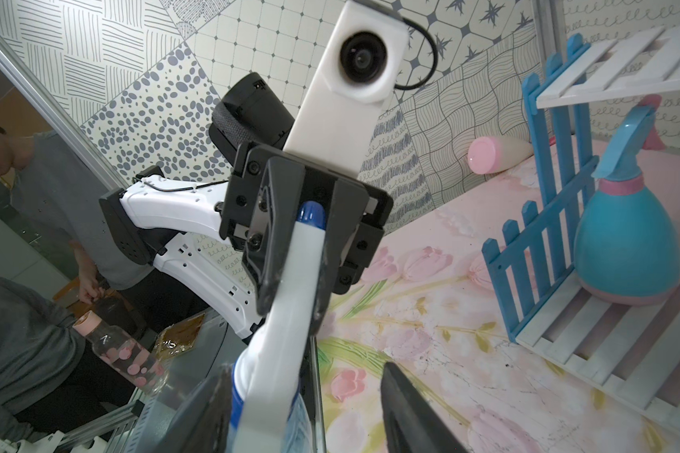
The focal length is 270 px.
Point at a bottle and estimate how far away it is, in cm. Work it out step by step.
Location: (121, 352)
Opposite edges: (79, 318), (162, 384)
Size in the image = √((162 − 79)² + (384 − 318)²) = 106 px
Actual size ≈ 26.9 cm
Distance from the camera = focal length × actual size / size in the image = 270 × 26.9 / 106 = 68.5 cm
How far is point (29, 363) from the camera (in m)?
1.026
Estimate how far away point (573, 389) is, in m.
0.310
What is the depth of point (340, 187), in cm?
14.1
